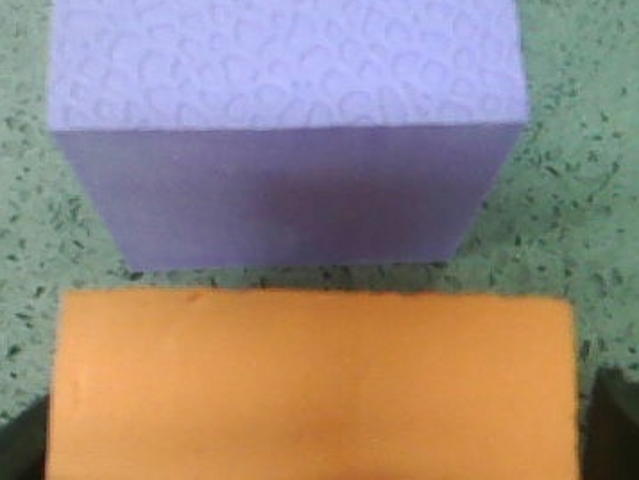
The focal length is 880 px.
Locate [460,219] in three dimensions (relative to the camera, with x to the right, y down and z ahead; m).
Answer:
(0.023, -0.003, 0.143)

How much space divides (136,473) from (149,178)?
4.5cm

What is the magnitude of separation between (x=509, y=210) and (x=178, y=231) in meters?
0.065

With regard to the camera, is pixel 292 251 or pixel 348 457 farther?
pixel 292 251

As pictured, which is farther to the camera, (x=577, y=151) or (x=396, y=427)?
(x=577, y=151)

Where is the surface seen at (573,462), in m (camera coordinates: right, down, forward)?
(0.027, 0.024, 0.093)

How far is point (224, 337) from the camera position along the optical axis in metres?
0.095

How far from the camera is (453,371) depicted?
0.095 meters

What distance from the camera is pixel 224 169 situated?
120 mm

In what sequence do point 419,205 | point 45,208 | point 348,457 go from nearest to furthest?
point 348,457 → point 419,205 → point 45,208

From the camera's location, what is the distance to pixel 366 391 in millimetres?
94

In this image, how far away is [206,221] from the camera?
0.455ft

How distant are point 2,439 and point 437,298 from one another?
50 mm

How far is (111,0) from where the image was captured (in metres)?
0.114

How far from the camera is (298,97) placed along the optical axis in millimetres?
110

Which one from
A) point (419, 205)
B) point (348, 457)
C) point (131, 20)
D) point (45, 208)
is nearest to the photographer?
point (348, 457)

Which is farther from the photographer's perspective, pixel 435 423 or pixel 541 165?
pixel 541 165

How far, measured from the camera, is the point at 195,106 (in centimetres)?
10.9

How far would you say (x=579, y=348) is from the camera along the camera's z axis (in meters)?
0.160

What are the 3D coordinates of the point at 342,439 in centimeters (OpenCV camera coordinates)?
(0.2, 2.1, 9.2)

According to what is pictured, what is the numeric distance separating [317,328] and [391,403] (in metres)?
0.011
